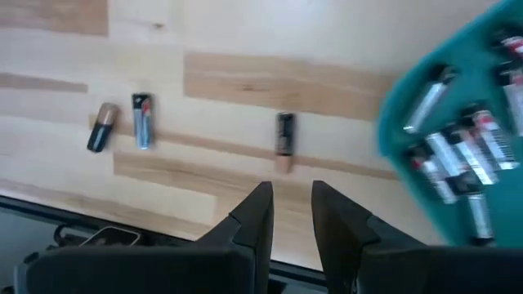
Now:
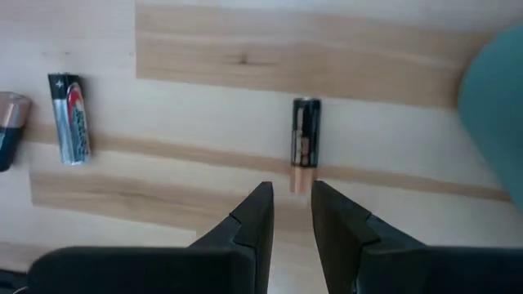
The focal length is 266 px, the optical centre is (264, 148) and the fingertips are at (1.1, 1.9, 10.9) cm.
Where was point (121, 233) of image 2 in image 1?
[167, 196]
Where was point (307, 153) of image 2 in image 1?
[285, 147]
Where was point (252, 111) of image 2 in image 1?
[253, 119]
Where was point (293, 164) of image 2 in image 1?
[276, 153]
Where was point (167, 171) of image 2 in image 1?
[199, 156]
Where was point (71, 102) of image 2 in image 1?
[144, 110]
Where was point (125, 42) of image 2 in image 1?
[177, 75]
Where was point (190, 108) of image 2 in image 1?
[215, 116]
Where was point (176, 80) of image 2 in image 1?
[207, 99]
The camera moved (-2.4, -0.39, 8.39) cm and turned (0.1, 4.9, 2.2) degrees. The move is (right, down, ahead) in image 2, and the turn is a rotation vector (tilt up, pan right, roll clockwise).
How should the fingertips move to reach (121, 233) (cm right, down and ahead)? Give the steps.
In image 1: (167, 196)
Lens distortion: small
With the camera's turn undone = (167, 196) rotated by (-0.1, -4.9, -2.2) degrees = (142, 202)
Shift in y = 202 - 233 = -31 px
Pixels from centre = 202 - 148 = 54 px
Depth = (focal length · move down - pixels from centre · move ahead) / shift = (266 · (-0.39) - 54 · 8.39) / (-31) = (-103.74 - 453.06) / (-31) = -556.8 / (-31) = 18.0 cm
Right of the camera ≈ -9.9 cm
Down from the camera ≈ 5.8 cm
From the fingertips = (right, down, depth) - fingertips = (-9.9, 5.8, 18.0) - (1.1, 1.9, 10.9) = (-11.0, 3.9, 7.1) cm
Between the fingers? no
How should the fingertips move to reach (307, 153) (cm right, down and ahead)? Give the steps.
In image 1: (285, 147)
Lens distortion: small
With the camera's turn undone = (285, 147) rotated by (-0.1, -4.9, -2.2) degrees = (262, 147)
Shift in x = 262 - 307 = -45 px
Pixels from centre = 262 - 264 = -2 px
Depth = (focal length · move right - pixels from centre · move ahead) / shift = (266 · (-2.4) - (-2) · 8.39) / (-45) = (-638.4 - (-16.78)) / (-45) = -621.62 / (-45) = 13.8 cm
Right of the camera = (x - centre x) · depth / focal length = (307 - 264) · 13.8 / 266 = 2.2 cm
Down from the camera = (y - centre y) · depth / focal length = (153 - 148) · 13.8 / 266 = 0.3 cm
From the fingertips = (right, down, depth) - fingertips = (2.2, 0.3, 13.8) - (1.1, 1.9, 10.9) = (1.1, -1.6, 2.9) cm
Between the fingers? no
